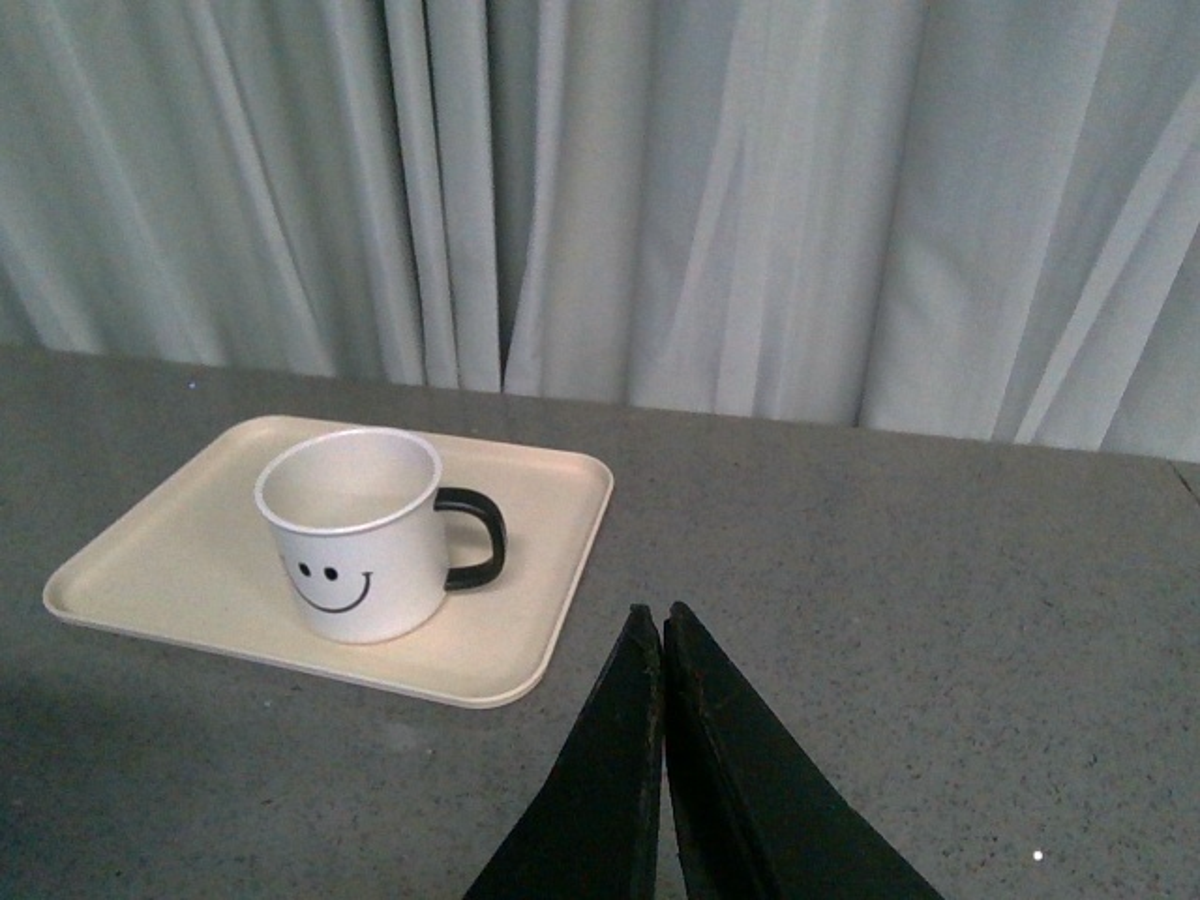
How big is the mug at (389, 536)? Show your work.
Real size ≈ 11.9 cm
Endpoints: (346, 430), (424, 621)
Apparent size = √((424 - 346)² + (621 - 430)²) = 206 px
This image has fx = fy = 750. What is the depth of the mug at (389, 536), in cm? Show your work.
Distance from the camera = focal length × real size / apparent size = 750 × 11.9 / 206 = 43.3 cm
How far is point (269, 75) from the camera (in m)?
0.562
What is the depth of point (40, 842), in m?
0.319
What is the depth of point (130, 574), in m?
0.461
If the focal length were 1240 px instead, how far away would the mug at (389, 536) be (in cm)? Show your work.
Distance from the camera = focal length × real size / apparent size = 1240 × 11.9 / 206 = 71.6 cm
